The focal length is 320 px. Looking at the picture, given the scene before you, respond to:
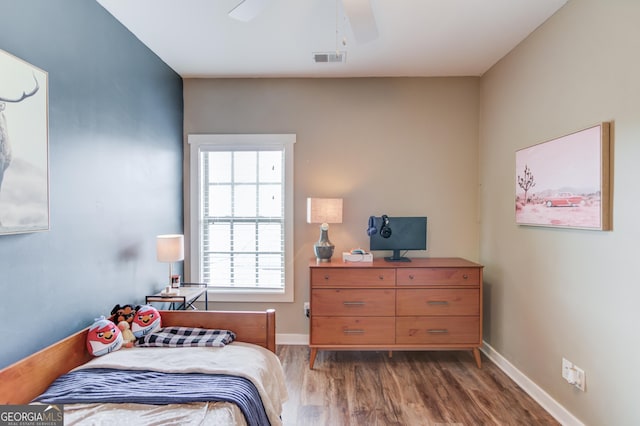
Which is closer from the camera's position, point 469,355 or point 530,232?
point 530,232

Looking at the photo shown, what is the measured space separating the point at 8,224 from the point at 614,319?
121 inches

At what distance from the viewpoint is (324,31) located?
2.38 metres

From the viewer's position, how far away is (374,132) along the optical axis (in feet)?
10.6

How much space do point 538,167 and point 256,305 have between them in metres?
2.76

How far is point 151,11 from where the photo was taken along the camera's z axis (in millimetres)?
2146

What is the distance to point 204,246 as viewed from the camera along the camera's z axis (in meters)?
3.31

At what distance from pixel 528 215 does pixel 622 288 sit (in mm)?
812

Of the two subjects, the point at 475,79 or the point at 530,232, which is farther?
the point at 475,79

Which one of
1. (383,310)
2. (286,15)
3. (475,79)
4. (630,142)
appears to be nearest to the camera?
(630,142)

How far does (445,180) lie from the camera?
322 centimetres

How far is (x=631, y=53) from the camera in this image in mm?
1609

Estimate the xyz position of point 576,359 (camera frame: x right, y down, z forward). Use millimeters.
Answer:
(1583, 904, 1958)

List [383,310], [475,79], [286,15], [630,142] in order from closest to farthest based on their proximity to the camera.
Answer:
[630,142] < [286,15] < [383,310] < [475,79]

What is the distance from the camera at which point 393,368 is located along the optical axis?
2756 millimetres

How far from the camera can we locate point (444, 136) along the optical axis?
3.21 metres

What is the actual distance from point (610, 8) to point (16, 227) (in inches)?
127

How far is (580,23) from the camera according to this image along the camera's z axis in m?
1.94

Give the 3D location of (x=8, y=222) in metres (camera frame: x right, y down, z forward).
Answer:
(-1.42, 0.04, 1.45)

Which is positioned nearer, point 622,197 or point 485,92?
point 622,197

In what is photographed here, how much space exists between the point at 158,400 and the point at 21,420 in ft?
1.75

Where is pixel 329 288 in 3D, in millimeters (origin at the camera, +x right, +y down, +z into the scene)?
(81, 644, 2707)

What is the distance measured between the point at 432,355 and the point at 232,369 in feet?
6.92
